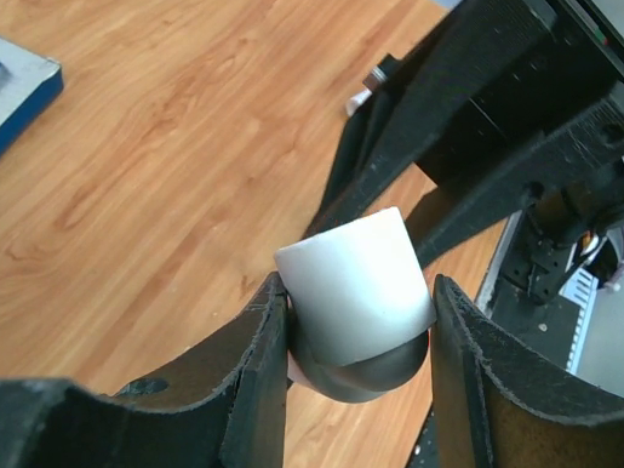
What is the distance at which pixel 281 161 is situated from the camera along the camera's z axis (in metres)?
0.549

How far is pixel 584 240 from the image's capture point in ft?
1.942

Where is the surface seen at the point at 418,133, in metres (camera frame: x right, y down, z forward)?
(0.037, -0.034, 0.175)

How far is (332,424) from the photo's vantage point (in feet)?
1.475

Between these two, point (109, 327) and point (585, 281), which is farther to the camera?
point (585, 281)

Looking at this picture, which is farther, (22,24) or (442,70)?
(22,24)

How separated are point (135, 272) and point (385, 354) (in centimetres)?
38.3

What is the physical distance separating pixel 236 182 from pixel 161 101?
0.115 metres

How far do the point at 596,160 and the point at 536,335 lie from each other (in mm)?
411

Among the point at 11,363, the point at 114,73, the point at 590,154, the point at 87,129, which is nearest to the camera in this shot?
the point at 590,154

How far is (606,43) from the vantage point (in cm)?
15.9

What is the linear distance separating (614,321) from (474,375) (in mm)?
584

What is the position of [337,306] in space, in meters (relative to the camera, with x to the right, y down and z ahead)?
(0.006, 0.016, 0.120)

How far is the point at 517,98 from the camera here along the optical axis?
180 mm

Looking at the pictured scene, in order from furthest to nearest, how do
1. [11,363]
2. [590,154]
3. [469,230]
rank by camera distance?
1. [11,363]
2. [469,230]
3. [590,154]

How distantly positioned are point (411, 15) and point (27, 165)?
0.500 m

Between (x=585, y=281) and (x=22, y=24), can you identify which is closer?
(x=22, y=24)

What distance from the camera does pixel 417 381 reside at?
1.583 ft

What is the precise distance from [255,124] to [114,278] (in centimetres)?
21.1

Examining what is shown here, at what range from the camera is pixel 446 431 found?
0.112 meters

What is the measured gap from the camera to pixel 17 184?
0.474 metres

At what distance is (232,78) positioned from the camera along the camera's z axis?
1.896ft

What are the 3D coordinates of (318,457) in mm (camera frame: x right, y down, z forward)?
(6, 184, 436)
